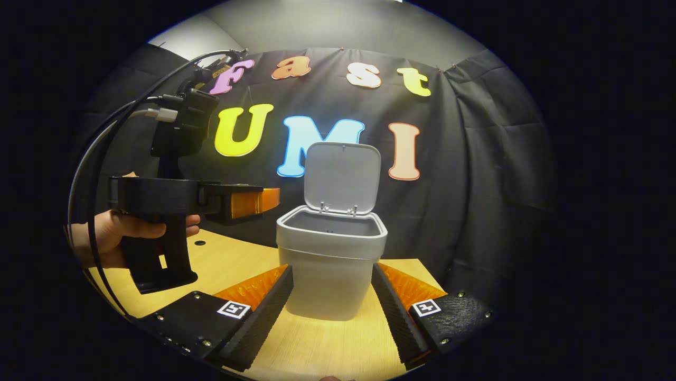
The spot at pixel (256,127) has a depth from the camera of 25.0 inches.
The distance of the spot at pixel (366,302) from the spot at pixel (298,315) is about 8.2 inches.
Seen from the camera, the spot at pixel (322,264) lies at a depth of 10.3 inches.
